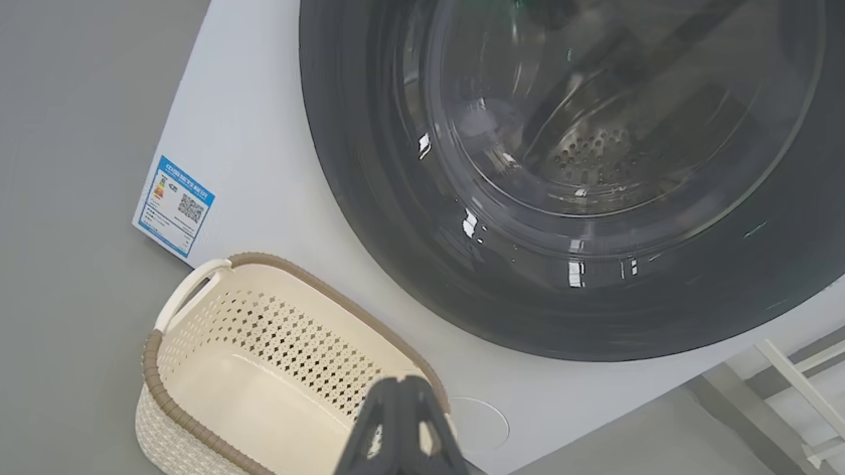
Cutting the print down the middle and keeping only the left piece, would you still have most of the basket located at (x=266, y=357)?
Yes.
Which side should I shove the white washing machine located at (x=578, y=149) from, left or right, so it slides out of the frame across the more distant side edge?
Right.
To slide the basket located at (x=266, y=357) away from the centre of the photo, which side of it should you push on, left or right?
Right.
